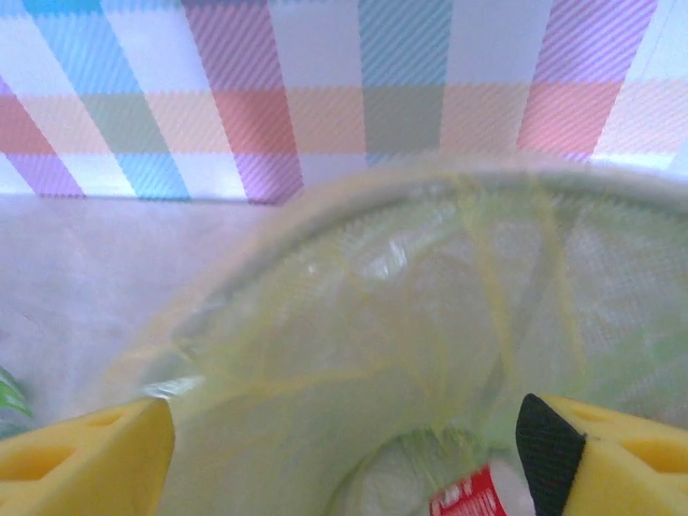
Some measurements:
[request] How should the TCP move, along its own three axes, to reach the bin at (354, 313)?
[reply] right 0.5 centimetres, down 4.3 centimetres, forward 10.6 centimetres
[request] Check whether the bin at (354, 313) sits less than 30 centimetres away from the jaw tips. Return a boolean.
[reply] true
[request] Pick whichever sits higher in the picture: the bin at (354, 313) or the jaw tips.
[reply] the bin at (354, 313)
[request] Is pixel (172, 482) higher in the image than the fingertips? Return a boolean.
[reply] false
